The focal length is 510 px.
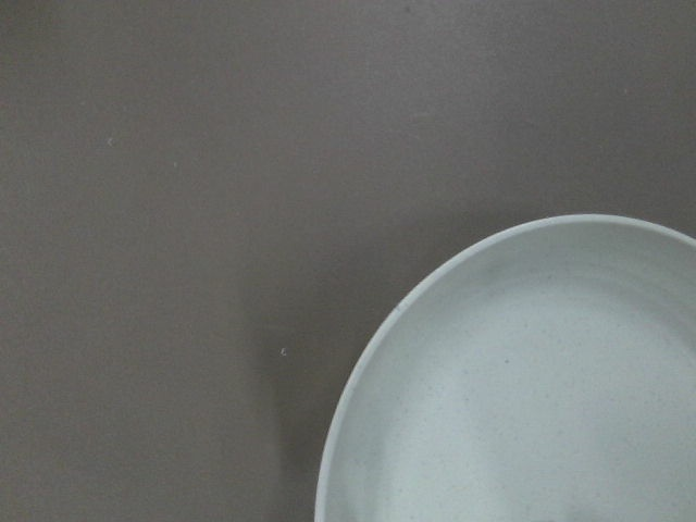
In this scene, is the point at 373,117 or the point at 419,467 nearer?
the point at 419,467

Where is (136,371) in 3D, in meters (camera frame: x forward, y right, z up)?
(0.171, -0.072, -0.036)

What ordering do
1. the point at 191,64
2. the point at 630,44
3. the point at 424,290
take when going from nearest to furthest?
the point at 424,290, the point at 191,64, the point at 630,44

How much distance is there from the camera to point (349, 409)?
160mm

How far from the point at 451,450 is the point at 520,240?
3.09 inches

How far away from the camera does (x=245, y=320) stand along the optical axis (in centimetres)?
18.0

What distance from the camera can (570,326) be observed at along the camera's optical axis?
19.5 centimetres

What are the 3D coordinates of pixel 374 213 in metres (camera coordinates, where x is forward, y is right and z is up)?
(0.193, 0.010, 0.019)

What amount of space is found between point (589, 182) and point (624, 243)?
0.04 m

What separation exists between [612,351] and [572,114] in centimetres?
9.9

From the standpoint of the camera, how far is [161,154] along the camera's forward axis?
7.20 inches

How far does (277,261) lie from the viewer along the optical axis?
18.5cm

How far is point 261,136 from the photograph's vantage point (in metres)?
0.19

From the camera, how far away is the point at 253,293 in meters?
0.18

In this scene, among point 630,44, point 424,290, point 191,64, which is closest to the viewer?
point 424,290

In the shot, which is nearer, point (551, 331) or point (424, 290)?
point (424, 290)

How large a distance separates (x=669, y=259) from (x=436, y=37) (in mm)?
126

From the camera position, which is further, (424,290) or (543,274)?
(543,274)

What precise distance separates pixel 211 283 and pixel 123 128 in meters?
0.06

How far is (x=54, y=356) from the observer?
0.17 meters

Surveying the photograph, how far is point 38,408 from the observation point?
165mm

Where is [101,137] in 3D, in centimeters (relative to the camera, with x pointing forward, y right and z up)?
(18.0, -8.8, 4.5)

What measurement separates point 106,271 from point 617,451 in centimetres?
19.8
